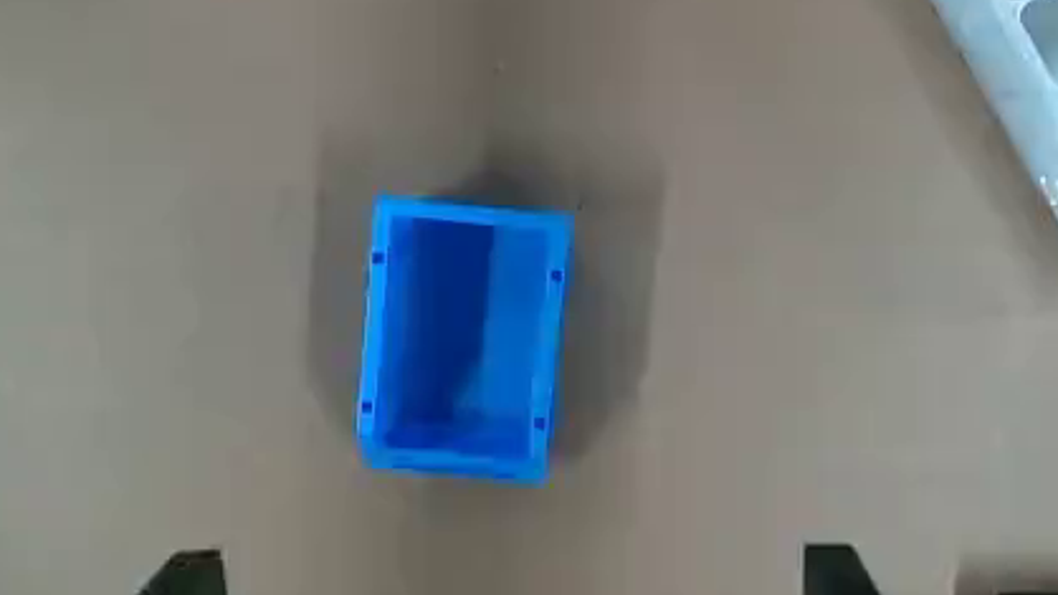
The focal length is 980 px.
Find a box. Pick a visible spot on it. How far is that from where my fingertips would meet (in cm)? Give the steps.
Where the fingertips would meet: at (524, 553), depth ≈ 15.6 cm
Box: at (464, 279), depth ≈ 63.9 cm
Forward = object depth - fingertip depth = 63.9 - 15.6 = 48.3 cm
Right of the fingertips ≈ -6.5 cm
Down from the fingertips ≈ -0.9 cm
Distance = √(forward² + right² + down²) = √(48.3² + (-6.5)² + (-0.9)²) = 48.7 cm
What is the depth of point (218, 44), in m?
0.626
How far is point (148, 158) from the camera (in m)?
0.634
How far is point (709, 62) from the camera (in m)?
0.625
